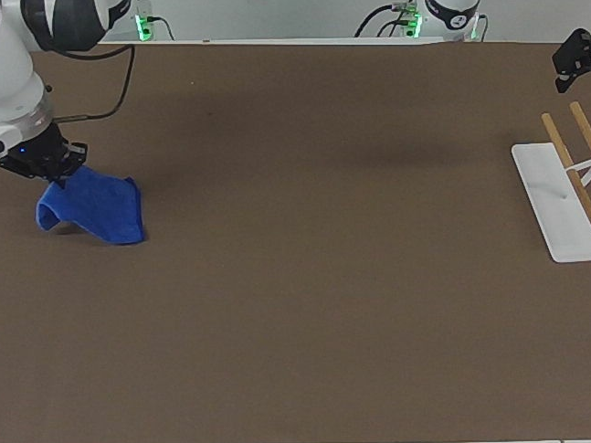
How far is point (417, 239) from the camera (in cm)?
97.1
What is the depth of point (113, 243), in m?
0.95
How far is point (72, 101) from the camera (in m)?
1.14
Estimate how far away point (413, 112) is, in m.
1.14
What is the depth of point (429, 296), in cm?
91.1
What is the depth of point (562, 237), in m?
0.97
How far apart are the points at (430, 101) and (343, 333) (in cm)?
52.5
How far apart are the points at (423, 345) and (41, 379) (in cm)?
57.4
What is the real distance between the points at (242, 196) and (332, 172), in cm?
17.4
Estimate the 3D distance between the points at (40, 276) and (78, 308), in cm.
9.0
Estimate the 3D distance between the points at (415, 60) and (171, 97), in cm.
53.0
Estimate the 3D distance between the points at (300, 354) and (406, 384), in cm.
16.3
